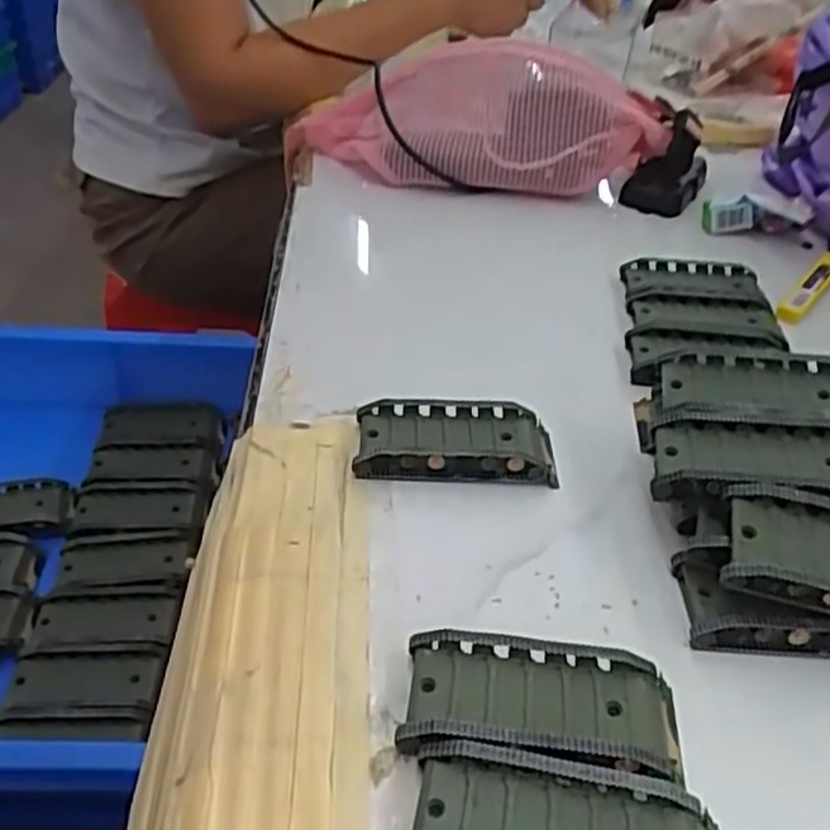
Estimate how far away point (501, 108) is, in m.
0.634
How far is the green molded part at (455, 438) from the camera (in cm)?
40.5
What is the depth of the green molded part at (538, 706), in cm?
29.1
